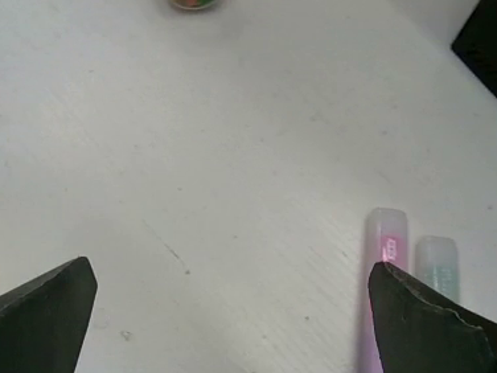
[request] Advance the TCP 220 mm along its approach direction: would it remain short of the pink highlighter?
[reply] No.
